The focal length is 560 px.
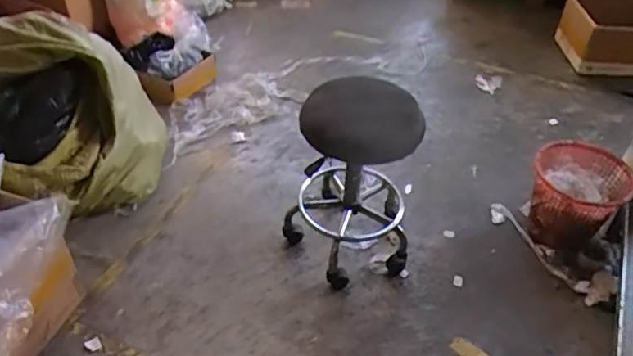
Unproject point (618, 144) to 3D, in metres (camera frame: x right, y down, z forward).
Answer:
(1.108, -0.123, 2.068)

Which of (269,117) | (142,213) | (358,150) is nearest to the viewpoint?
(358,150)

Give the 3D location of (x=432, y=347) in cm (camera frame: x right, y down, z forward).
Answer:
(30.1, 43.9, 145.9)

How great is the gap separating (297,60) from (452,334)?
1.34 metres

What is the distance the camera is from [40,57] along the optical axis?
1.39 m

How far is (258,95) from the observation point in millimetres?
2059

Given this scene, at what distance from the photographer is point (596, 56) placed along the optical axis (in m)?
2.39

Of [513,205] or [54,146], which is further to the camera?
[513,205]

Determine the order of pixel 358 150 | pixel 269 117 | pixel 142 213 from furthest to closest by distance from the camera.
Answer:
pixel 269 117, pixel 142 213, pixel 358 150

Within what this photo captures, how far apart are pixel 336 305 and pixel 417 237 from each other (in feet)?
1.18

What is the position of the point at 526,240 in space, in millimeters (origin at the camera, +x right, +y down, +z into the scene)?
(638, 189, 1709)

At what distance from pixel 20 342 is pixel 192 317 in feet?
1.35

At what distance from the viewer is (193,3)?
223.3 cm

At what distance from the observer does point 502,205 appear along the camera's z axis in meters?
1.80

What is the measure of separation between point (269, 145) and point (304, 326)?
0.67m

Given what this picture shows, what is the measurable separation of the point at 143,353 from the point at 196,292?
0.20m

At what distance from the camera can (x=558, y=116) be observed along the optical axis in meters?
2.17

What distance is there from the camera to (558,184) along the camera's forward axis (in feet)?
5.39

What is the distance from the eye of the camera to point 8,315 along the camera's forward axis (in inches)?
44.78

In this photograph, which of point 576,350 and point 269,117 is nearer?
point 576,350

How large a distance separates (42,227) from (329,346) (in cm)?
73.7

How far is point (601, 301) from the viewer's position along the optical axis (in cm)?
154.3

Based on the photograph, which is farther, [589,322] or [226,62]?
[226,62]
